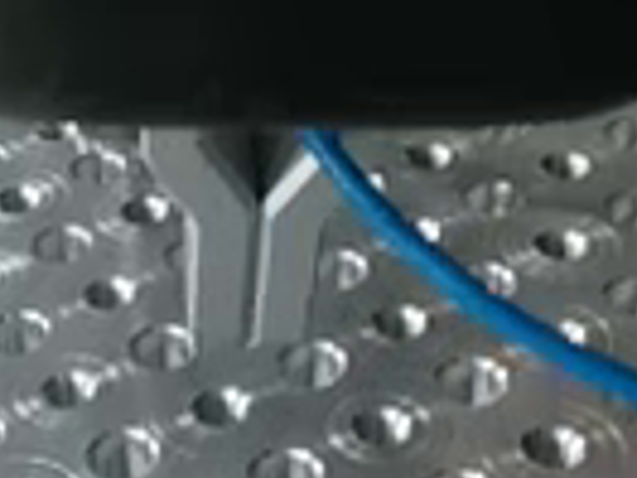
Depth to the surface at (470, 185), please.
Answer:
22.2 centimetres
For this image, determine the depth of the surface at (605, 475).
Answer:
17.5 centimetres
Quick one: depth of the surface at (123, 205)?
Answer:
21.9 centimetres
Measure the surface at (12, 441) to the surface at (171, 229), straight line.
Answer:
4.7 centimetres
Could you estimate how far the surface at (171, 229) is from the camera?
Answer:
21.4 centimetres
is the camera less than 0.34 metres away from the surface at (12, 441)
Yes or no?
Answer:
yes
